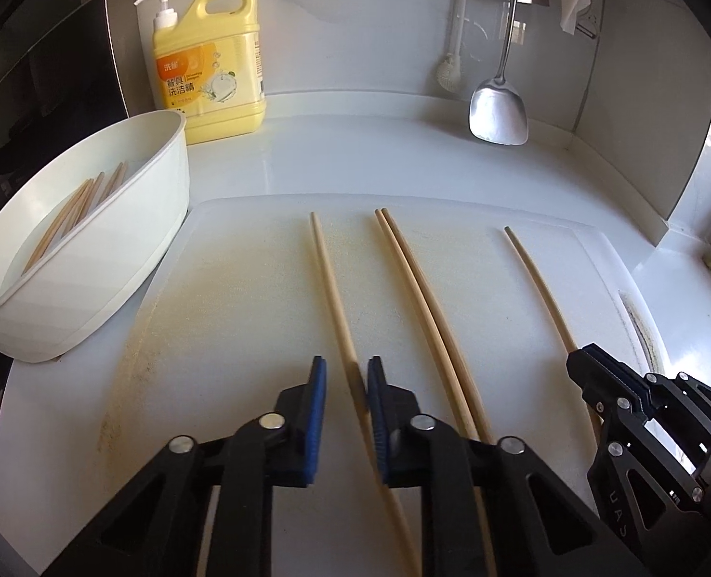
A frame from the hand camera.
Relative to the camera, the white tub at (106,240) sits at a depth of 11.7 cm.
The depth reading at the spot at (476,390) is 12.4 cm.
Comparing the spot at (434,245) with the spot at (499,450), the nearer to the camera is the spot at (499,450).
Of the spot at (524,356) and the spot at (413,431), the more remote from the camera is the spot at (524,356).
